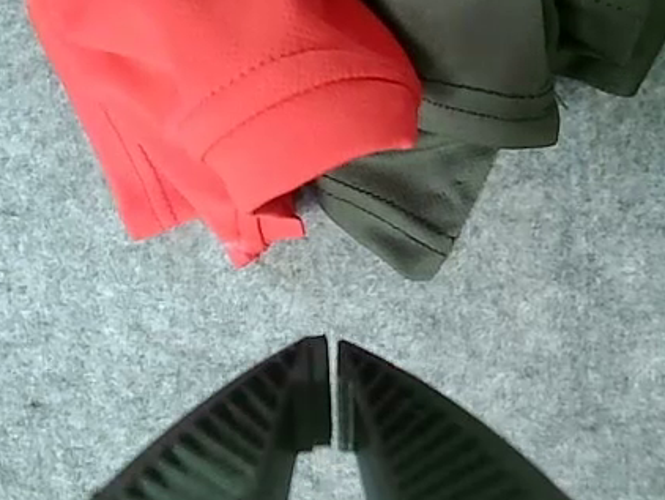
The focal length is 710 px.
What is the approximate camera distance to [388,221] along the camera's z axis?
0.221 meters

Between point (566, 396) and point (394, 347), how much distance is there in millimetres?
58

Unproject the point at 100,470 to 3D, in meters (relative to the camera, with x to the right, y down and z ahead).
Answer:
(-0.095, 0.090, 0.299)

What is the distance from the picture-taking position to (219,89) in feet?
0.503

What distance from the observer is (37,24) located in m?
0.242

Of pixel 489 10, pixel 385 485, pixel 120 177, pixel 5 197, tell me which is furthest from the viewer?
pixel 5 197

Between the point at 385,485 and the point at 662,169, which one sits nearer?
the point at 385,485

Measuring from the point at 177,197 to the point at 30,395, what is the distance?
0.115 metres

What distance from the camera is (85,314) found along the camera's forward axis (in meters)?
0.284

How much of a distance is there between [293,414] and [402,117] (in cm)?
7.7

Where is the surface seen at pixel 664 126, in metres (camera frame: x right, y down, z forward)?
(0.094, -0.035, 0.198)

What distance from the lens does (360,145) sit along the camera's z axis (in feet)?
0.519

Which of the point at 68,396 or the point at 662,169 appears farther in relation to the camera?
the point at 68,396

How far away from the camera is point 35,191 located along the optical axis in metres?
0.278

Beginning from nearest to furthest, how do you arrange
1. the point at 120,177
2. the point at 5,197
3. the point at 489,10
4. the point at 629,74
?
1. the point at 489,10
2. the point at 629,74
3. the point at 120,177
4. the point at 5,197

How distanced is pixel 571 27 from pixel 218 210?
12.3cm

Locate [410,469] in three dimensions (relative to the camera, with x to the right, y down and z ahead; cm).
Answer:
(1.1, 3.1, 10.1)

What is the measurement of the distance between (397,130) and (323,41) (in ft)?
0.084

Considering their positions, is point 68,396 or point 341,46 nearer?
point 341,46

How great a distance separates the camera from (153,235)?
0.873 feet

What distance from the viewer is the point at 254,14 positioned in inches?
6.00

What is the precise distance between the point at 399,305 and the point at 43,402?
16.0cm

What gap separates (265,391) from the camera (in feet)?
0.391
